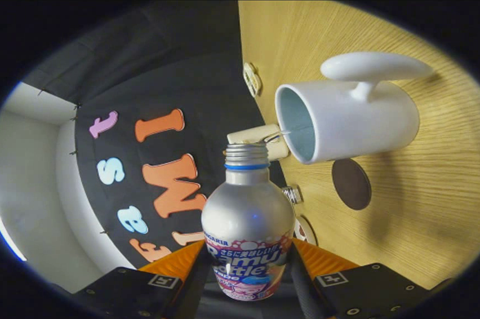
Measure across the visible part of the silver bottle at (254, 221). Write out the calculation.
Real size ≈ 5.8 cm
Edges: (201, 221), (294, 221)
Size in pixels = 294 - 201 = 93 px
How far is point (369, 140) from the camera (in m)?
0.078
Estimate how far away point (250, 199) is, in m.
0.104
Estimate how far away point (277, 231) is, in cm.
10.2
